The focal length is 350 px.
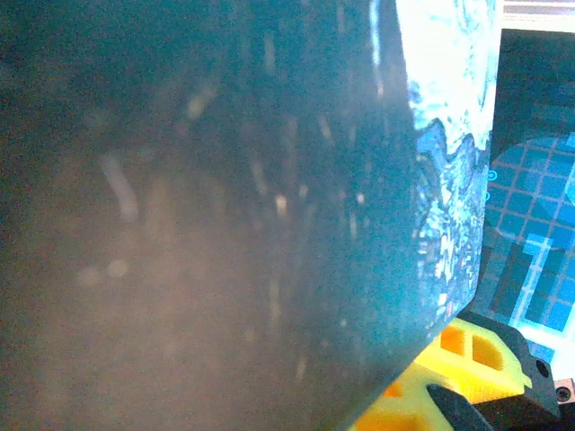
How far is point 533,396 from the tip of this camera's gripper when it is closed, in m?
0.09

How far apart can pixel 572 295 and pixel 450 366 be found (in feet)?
1.90

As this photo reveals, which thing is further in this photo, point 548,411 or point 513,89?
point 513,89

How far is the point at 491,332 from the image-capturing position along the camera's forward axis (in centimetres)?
12.4

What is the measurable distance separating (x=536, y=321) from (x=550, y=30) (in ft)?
1.54

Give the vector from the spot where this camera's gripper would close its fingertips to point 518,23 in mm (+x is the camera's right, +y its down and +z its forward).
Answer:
(383, -352, 482)

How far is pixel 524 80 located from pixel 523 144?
10.8cm

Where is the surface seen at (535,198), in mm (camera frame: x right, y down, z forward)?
(405, -26, 564)

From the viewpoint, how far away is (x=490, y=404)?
0.388 ft

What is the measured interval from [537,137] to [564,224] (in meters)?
0.15

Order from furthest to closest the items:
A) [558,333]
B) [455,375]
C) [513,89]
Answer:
[513,89] > [558,333] > [455,375]

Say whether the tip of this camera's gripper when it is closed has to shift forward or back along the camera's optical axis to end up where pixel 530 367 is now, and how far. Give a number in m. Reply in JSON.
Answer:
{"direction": "forward", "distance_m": 0.030}

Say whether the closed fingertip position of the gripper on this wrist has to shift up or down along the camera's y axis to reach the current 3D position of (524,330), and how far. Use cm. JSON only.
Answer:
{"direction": "down", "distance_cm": 15.3}

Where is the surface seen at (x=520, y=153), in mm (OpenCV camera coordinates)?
(389, -102, 578)

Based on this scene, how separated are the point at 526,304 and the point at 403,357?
0.62m

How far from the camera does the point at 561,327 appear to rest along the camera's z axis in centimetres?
53.7

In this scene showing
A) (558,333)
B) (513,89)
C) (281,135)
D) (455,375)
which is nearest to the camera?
(281,135)

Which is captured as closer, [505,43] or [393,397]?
[393,397]

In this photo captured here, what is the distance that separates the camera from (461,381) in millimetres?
112

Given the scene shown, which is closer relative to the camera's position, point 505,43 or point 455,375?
point 455,375

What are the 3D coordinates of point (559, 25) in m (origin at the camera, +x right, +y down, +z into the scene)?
(0.432, -0.301, 0.551)

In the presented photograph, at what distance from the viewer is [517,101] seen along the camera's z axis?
1.918ft

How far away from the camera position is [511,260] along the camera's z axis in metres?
0.57

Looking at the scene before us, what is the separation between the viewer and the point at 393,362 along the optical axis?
0.06m

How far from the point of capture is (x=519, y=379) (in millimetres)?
116

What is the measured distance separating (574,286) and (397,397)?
64.2 centimetres

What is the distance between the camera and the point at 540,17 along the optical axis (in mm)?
557
